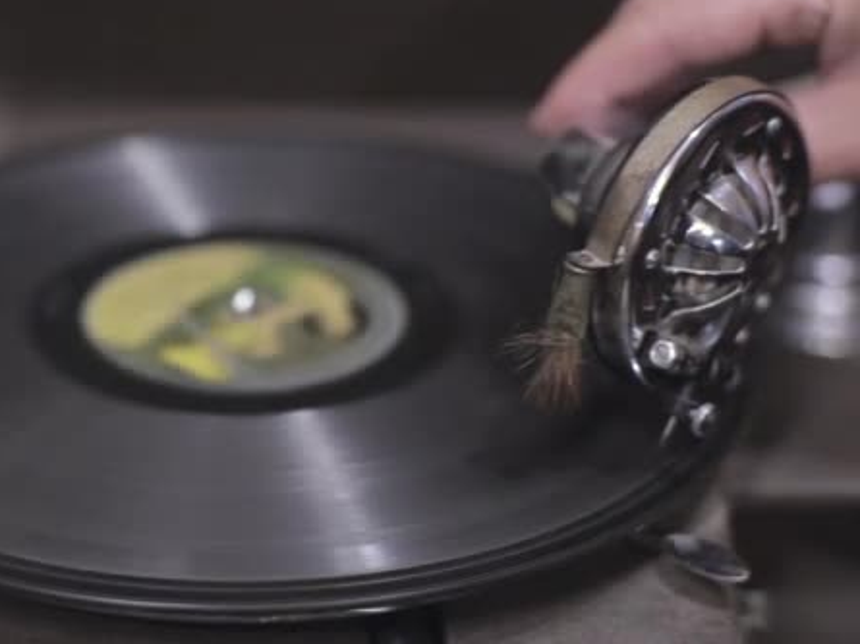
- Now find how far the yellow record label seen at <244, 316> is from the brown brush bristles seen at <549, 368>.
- About 0.122 m apart.
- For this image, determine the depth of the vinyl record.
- That's 0.535 m.
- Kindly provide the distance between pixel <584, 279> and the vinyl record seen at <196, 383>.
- It comes to 0.114 m.
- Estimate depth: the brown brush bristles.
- Depth: 0.482 m.
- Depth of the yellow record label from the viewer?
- Close to 0.582 m.
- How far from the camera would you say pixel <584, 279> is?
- Maybe 0.463 m.
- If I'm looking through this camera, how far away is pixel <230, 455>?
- Pixel <230, 455> sits about 0.497 m away.
